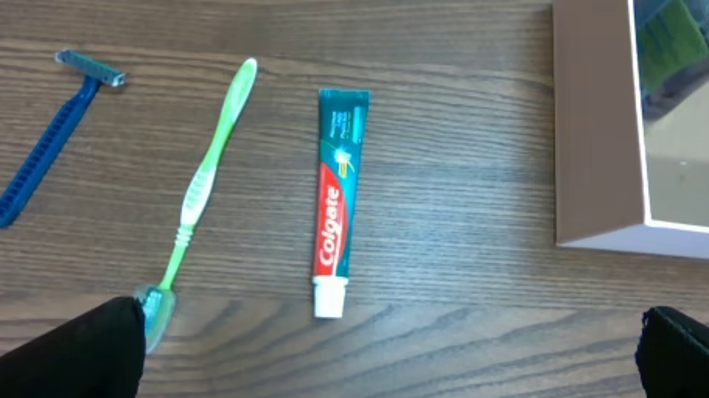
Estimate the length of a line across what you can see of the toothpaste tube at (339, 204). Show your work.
Real size ≈ 14.3 cm
Opposite edges: (336, 318), (344, 91)
Size in pixels = √((344 - 336)² + (318 - 91)²) = 227 px
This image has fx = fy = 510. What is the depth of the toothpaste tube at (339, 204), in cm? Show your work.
Depth = focal length × real size / size in pixels = 510 × 14.3 / 227 = 32.1 cm
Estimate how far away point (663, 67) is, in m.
0.315
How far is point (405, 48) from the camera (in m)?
0.362
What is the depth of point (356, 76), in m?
0.351
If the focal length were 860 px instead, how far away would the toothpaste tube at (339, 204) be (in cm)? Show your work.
Depth = focal length × real size / size in pixels = 860 × 14.3 / 227 = 54.2 cm
